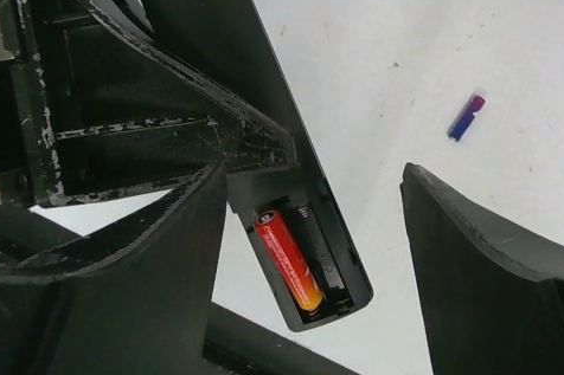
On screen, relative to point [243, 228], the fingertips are higher.
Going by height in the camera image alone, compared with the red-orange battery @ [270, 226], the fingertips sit higher.
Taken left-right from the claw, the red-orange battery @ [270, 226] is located 1.6 centimeters left.
